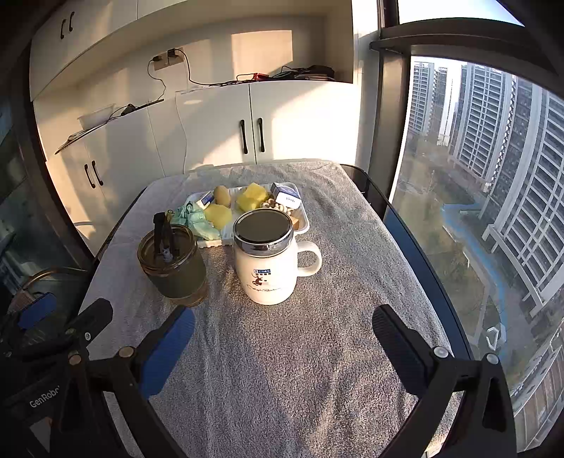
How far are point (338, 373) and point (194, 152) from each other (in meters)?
0.802

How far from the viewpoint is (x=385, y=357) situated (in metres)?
0.241

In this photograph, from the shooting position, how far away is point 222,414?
197 millimetres

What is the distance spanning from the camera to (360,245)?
1.314ft

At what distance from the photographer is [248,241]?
9.72 inches

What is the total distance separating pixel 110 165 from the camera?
0.664m

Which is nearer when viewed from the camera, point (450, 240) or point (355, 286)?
point (355, 286)

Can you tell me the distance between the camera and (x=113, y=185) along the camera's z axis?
72.9 cm

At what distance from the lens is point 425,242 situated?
2.883ft

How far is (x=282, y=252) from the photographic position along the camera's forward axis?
259mm

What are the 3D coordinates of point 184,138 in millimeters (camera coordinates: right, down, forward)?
(-359, -389, 663)

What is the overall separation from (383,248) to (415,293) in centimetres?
11.3

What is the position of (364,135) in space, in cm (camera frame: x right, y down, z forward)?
(31.7, -42.3, 72.1)

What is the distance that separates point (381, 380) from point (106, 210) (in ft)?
3.996

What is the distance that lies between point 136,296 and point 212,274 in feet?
0.513

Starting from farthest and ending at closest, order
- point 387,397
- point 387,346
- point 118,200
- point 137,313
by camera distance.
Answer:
point 118,200, point 137,313, point 387,397, point 387,346

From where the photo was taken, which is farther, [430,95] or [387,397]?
[430,95]
